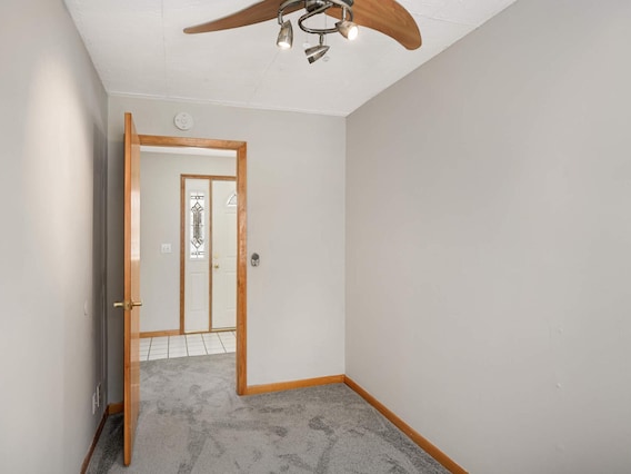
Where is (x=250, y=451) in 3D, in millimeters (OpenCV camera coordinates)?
(-417, 1371, 2636)

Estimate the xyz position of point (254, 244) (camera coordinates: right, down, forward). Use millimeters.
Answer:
(-525, 63, 3562)

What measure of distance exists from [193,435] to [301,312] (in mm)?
1330

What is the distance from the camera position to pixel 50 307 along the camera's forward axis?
1732mm

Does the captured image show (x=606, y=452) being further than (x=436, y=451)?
No

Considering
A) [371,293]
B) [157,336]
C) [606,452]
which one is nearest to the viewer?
[606,452]

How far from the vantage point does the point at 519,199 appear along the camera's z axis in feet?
6.49

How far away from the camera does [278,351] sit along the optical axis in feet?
11.9

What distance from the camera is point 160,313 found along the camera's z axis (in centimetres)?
539

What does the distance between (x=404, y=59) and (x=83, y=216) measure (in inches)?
85.4

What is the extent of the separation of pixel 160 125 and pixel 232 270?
9.47 ft

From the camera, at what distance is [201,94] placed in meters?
3.22

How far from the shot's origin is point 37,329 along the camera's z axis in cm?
156

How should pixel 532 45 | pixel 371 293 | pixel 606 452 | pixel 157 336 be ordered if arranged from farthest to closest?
pixel 157 336 > pixel 371 293 > pixel 532 45 > pixel 606 452

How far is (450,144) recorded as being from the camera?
2.45 metres

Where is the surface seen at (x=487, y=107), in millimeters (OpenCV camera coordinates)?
(893, -674, 2171)

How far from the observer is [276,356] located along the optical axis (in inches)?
143

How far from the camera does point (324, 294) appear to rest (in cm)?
377

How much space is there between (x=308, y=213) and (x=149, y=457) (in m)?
2.20

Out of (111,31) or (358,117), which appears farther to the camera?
(358,117)

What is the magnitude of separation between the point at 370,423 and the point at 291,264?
143 cm

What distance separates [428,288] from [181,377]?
8.40ft

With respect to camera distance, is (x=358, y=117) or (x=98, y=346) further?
(x=358, y=117)
